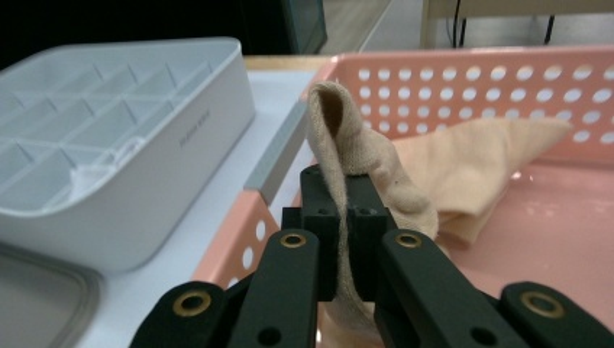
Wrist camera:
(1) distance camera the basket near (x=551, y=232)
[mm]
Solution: 194 mm or so.
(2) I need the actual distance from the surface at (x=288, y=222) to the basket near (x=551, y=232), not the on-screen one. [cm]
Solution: approx 18.8 cm
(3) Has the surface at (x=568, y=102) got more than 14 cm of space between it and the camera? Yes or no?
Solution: yes
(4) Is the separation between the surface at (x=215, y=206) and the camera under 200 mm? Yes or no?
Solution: no
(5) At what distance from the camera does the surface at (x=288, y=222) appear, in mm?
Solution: 93 mm or so.
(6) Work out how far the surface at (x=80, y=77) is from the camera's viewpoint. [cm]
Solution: 40.0 cm, roughly.
